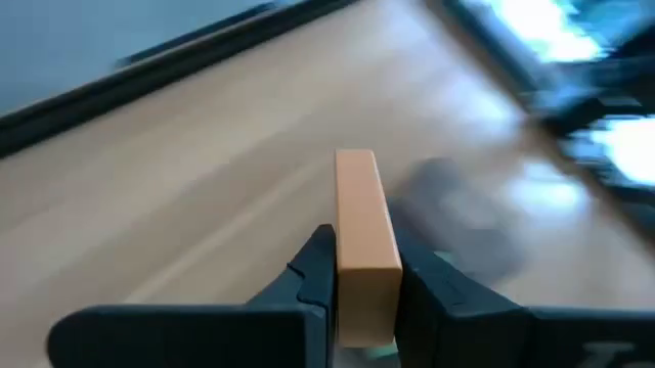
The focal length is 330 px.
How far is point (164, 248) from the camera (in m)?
0.289
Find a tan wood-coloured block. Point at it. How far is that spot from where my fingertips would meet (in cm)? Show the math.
Where the fingertips would meet: at (361, 245), depth ~ 11.0 cm
Tan wood-coloured block: at (369, 267), depth ~ 8.1 cm
Ahead = object depth - fingertip depth = 8.1 - 11.0 = -2.9 cm
Right of the fingertips ~ 0.0 cm
Down from the fingertips ~ 0.0 cm
Straight-line distance = sqrt(ahead**2 + right**2 + down**2) = sqrt((-2.9)**2 + 0.0**2 + 0.0**2) = 2.9 cm
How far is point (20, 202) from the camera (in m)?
0.262
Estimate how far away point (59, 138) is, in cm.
29.1
